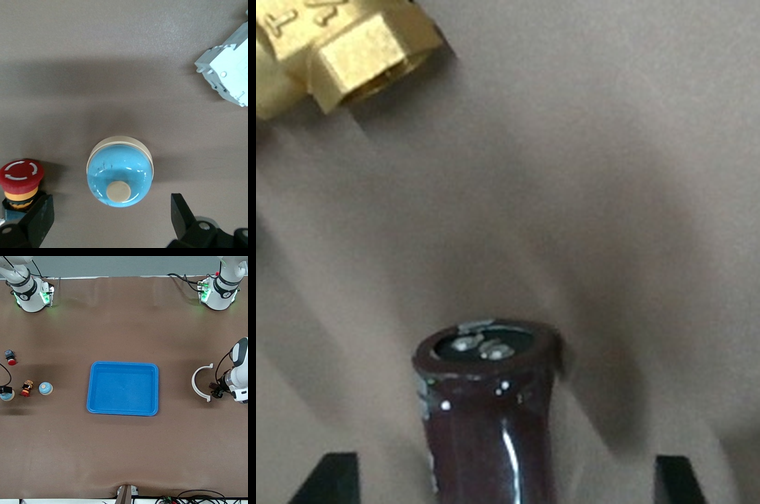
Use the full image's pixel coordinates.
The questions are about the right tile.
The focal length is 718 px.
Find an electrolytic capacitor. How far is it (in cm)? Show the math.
Position in the image: (491, 501)
Endpoints: (433, 480), (554, 474)
Span in the image = sqrt((554 - 433)^2 + (480 - 474)^2) = 121 px
True span: about 2.4 cm
Distance from the camera = focal length * true span / span in the image = 718 * 2.4 / 121 = 14.2 cm
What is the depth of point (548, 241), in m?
0.159
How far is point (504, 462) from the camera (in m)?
0.139
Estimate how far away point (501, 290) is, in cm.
16.3
